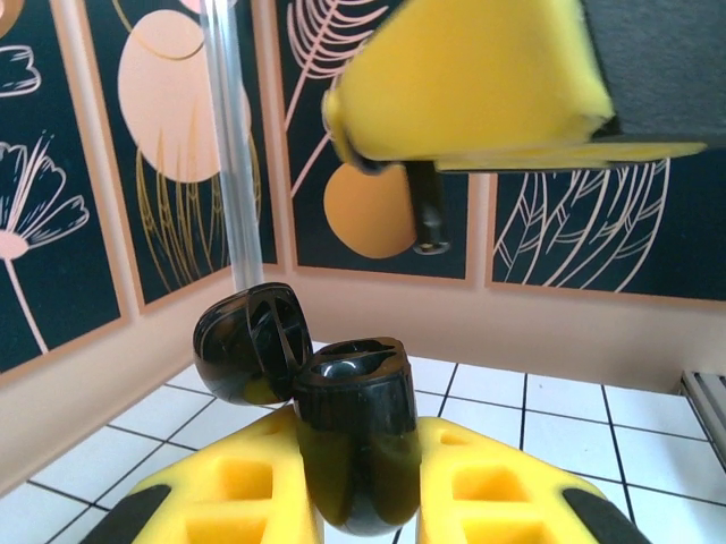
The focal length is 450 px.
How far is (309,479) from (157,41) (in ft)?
2.413

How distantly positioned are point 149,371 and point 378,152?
0.702 meters

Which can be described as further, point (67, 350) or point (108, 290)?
point (108, 290)

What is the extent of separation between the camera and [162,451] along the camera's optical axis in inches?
20.53

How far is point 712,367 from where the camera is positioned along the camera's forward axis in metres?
0.630

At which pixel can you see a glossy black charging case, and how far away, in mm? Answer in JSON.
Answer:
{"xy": [352, 414], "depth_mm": 67}

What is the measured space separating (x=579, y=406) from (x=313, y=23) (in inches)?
26.45

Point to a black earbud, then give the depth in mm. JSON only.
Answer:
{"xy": [429, 210], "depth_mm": 82}

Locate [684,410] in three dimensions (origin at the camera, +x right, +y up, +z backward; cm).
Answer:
(40.7, -17.1, -55.8)

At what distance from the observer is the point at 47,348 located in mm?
528

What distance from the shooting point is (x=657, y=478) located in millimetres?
454

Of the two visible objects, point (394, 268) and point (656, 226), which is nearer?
point (656, 226)

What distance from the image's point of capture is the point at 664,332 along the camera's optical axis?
640mm

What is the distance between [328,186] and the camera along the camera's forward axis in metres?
0.766

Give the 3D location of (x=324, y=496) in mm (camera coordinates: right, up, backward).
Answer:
(-6, -35, -70)

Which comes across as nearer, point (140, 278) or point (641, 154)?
point (641, 154)

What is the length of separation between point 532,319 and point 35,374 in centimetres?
67.7

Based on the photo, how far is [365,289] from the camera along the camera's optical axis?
0.799 meters

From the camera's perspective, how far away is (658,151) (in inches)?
2.92
